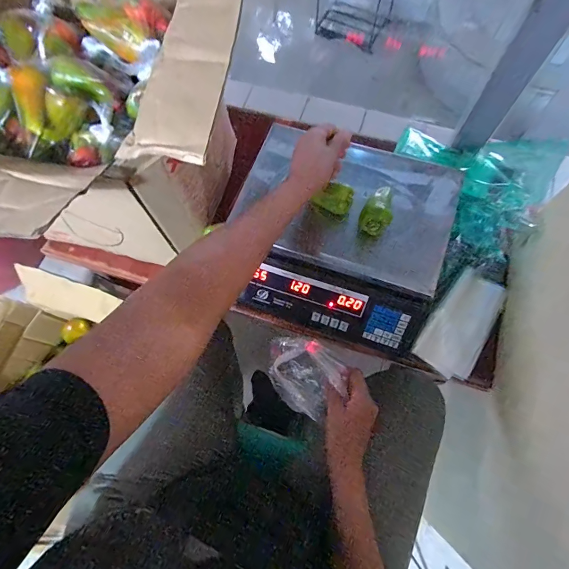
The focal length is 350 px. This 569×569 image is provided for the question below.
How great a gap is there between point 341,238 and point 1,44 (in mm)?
561

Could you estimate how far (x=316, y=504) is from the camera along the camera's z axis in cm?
41.2

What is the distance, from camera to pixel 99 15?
46.3cm

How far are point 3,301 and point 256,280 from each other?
0.587m

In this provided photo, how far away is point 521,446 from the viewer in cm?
44.6

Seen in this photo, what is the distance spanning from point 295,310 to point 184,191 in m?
0.257

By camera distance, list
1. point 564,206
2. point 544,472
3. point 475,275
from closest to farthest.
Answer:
point 544,472 → point 564,206 → point 475,275

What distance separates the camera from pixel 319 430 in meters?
0.458

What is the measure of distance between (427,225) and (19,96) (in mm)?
579

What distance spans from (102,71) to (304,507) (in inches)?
25.00

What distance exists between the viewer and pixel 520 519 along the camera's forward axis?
40.4 cm

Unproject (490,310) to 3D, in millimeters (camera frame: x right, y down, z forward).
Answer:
(357, 45, 600)

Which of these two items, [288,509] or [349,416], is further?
[349,416]

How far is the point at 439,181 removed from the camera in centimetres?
57.0

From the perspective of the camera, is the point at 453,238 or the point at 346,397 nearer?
the point at 346,397

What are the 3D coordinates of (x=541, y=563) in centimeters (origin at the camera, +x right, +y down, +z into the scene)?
(26.3, 28.6, 35.5)

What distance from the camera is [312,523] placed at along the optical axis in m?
0.398

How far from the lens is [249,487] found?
419 mm

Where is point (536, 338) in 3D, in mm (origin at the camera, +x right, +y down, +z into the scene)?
(345, 74, 475)

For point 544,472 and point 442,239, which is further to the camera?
point 442,239

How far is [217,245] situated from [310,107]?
1.064 m

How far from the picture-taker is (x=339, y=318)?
1.876 ft

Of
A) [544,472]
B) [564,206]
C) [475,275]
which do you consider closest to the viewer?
[544,472]
